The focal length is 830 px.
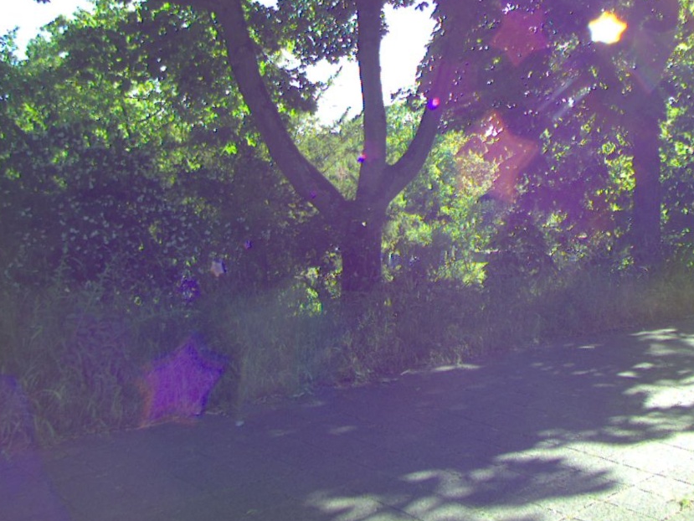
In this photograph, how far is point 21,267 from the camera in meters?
7.33

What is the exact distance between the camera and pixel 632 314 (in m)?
9.56

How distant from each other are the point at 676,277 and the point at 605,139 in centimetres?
552

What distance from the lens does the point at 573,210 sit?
585 inches

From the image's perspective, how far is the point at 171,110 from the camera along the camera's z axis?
1587 cm

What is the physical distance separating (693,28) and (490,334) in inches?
349

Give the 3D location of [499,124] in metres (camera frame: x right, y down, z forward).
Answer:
(2.39, -2.08, 13.28)

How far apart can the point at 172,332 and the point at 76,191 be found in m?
3.24

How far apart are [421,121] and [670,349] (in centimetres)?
357

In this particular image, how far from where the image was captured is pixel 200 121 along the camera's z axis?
12943 mm

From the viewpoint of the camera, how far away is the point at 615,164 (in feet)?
53.8

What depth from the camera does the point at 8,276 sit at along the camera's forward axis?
702cm

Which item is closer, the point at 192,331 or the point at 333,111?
the point at 192,331

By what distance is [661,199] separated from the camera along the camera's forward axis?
44.2 ft

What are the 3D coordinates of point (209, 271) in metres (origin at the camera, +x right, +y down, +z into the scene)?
(-1.51, 0.12, 8.98)

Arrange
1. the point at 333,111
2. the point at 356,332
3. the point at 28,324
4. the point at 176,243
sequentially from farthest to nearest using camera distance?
the point at 333,111 → the point at 176,243 → the point at 356,332 → the point at 28,324

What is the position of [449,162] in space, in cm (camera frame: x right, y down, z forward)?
(726, -681, 6038)

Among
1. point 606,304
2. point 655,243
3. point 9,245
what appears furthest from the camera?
point 655,243

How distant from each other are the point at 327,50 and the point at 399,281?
20.2ft

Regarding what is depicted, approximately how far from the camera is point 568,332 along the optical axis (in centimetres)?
855

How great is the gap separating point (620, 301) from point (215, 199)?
470cm

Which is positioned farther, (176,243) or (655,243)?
(655,243)

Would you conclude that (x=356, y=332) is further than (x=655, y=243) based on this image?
No
